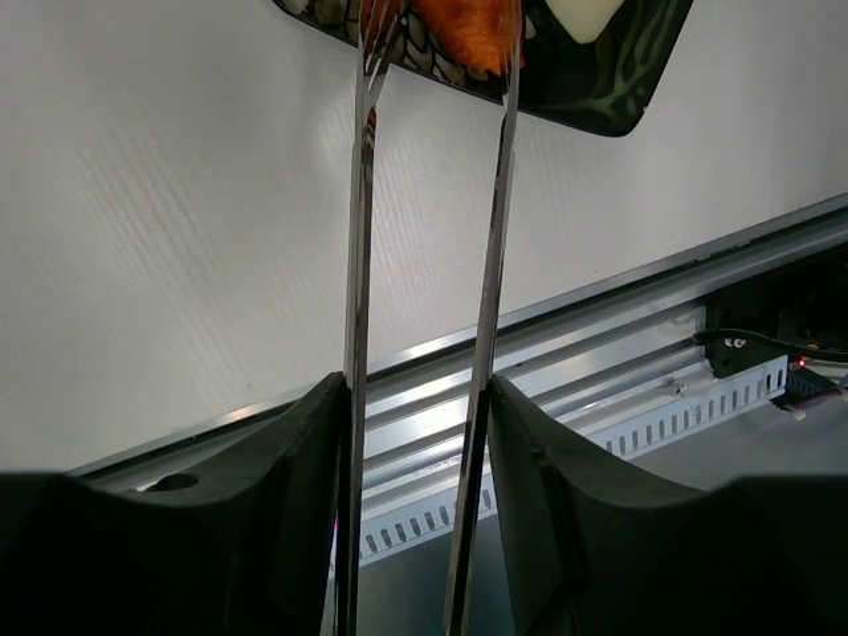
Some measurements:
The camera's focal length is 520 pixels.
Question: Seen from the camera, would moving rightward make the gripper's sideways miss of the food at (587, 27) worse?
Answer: no

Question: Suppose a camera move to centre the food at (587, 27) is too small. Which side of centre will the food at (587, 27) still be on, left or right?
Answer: right

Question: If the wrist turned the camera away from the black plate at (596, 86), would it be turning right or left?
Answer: left

